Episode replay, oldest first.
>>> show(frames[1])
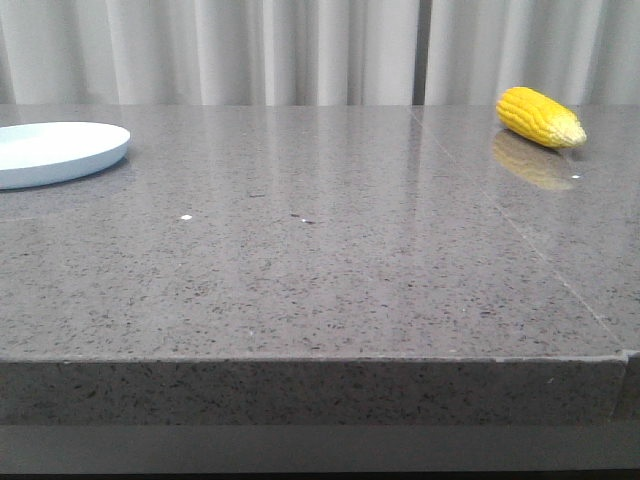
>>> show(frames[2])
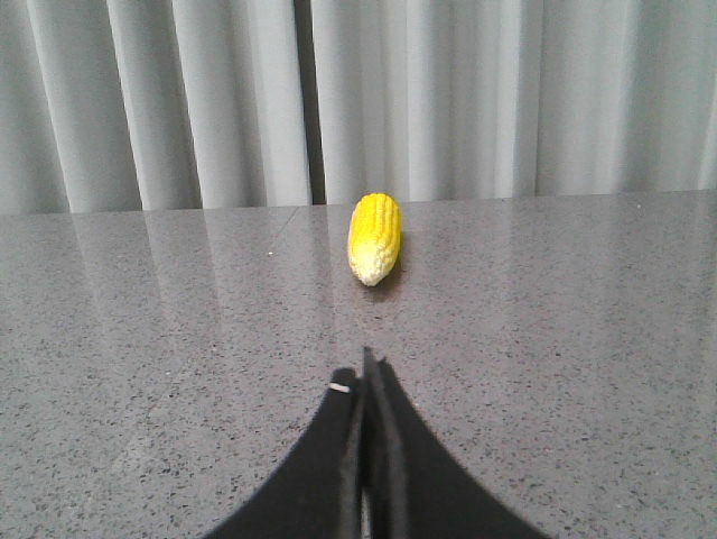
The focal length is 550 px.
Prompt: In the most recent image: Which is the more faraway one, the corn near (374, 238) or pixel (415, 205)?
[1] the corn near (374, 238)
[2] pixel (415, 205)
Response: [2] pixel (415, 205)

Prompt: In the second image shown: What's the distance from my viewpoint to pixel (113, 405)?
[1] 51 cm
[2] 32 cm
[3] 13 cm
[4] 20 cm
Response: [2] 32 cm

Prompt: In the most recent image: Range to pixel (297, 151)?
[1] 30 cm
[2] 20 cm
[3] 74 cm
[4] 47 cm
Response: [3] 74 cm

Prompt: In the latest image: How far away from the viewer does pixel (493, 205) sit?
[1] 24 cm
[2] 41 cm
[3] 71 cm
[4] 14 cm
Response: [3] 71 cm

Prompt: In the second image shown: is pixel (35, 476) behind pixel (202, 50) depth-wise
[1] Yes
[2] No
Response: [2] No

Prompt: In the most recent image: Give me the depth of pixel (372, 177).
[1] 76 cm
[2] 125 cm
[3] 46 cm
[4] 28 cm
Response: [1] 76 cm

